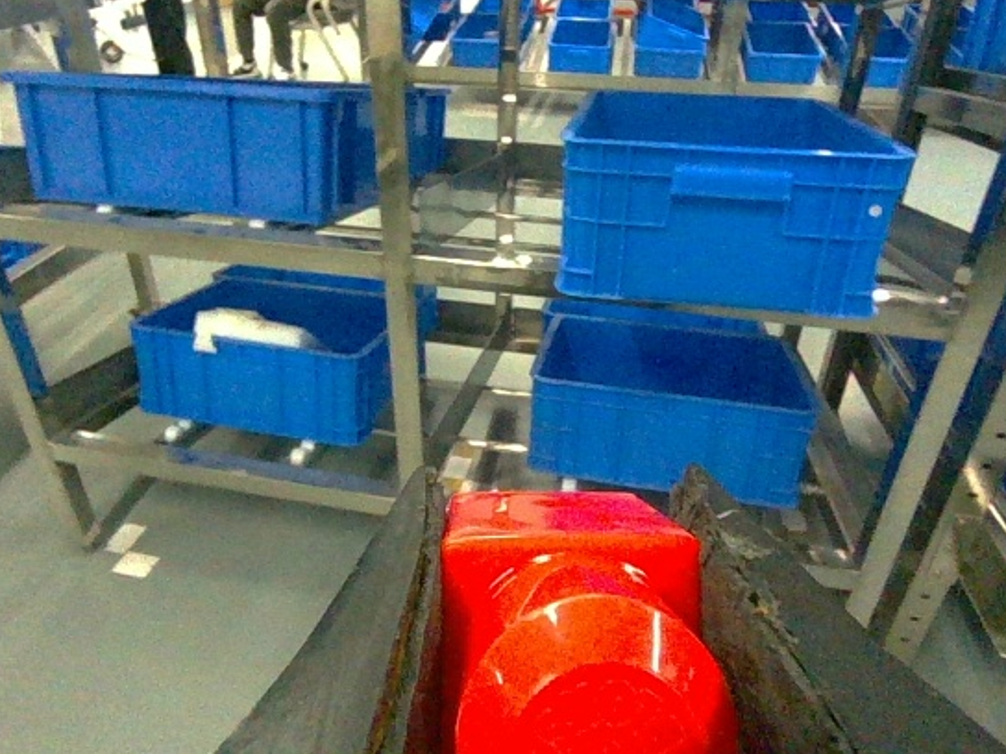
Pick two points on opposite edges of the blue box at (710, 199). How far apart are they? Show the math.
Actual size ≈ 30.8 cm
Opposite edges: (564, 188), (892, 213)
Size in pixels = sqrt((892 - 564)^2 + (213 - 188)^2) = 329 px
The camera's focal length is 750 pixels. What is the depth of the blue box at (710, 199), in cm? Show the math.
Depth = focal length * actual size / size in pixels = 750 * 30.8 / 329 = 70.2 cm
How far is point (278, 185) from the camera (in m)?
0.97
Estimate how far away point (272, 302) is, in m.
1.51
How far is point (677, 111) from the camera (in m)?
1.07
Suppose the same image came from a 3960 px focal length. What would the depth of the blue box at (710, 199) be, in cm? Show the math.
Depth = focal length * actual size / size in pixels = 3960 * 30.8 / 329 = 370.7 cm
